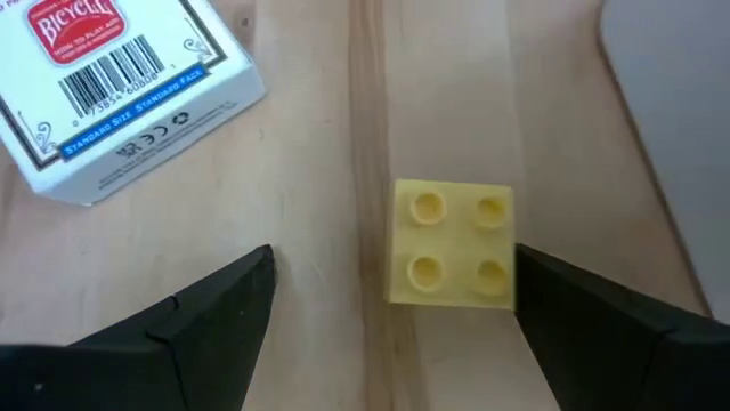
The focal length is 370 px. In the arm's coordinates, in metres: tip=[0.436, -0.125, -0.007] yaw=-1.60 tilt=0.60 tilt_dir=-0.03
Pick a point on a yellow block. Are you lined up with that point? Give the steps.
Yellow block: pixel (449, 242)
Spot straight below the gripper: (399, 268)
Gap right in the picture ≈ 0.011 m
Gap up in the picture ≈ 0.004 m
Picture right, in the arm's axes = (cos(yaw), sin(yaw)) = (cos(-1.60), sin(-1.60)) = (-0.029, -1.000)
Picture up, in the arm's axes = (-sin(yaw), cos(yaw)) = (1.000, -0.029)
Move = gap right · picture right + gap up · picture up = 0.011 · (-0.029, -1.000) + 0.004 · (1.000, -0.029) = (0.004, -0.011) m
New position = tip + move = (0.436, -0.125) + (0.004, -0.011) = (0.440, -0.136) m
Length of the move = √(0.004² + (-0.011)²) = 0.012 m
Lined up (within 0.02 m)? 0.012 < 0.02, so yes
